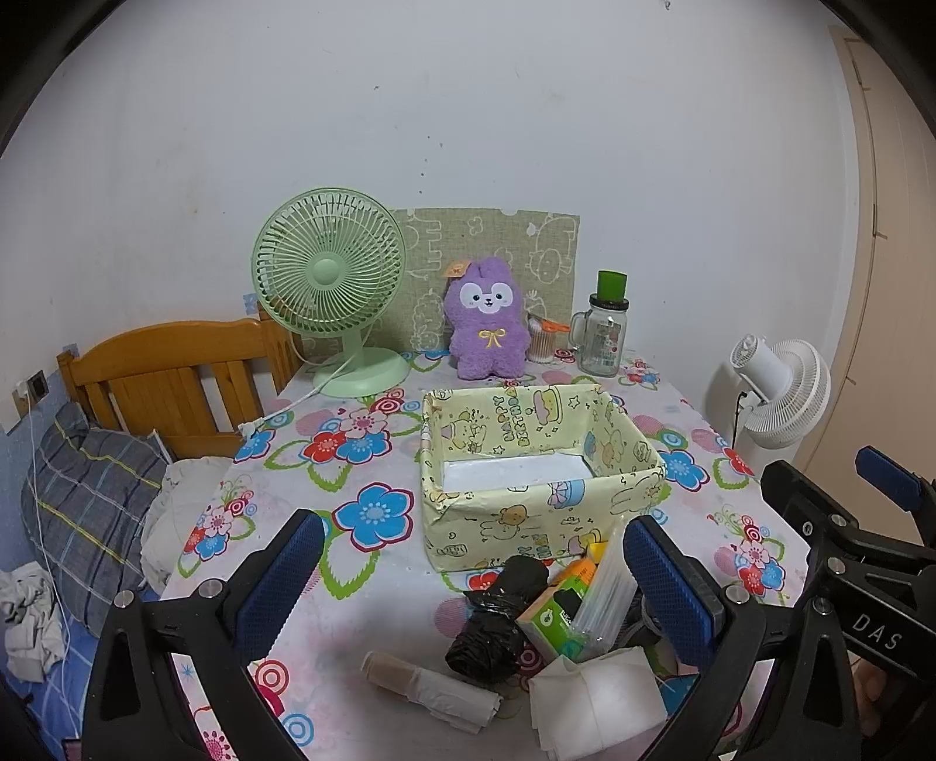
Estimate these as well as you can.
If I want to set a napkin beside the purple plush toy on the side away from the green fan, which side of the purple plush toy is that in the image, left or right?
Options: right | left
Answer: right
If this picture were rotated 180 degrees, would the purple plush toy end up to the left or right of the green fan?
Options: right | left
Answer: left
Suppose the green fan and the purple plush toy were shifted, keeping their distances from the camera, so it looked straight through both. Which would be in front, the green fan or the purple plush toy?
Options: the green fan | the purple plush toy
Answer: the green fan
If the green fan were perfectly sharp in this shot, would any blur on the purple plush toy come from it being in front of the focus or behind the focus?
Options: in front of the focus | behind the focus
Answer: behind the focus
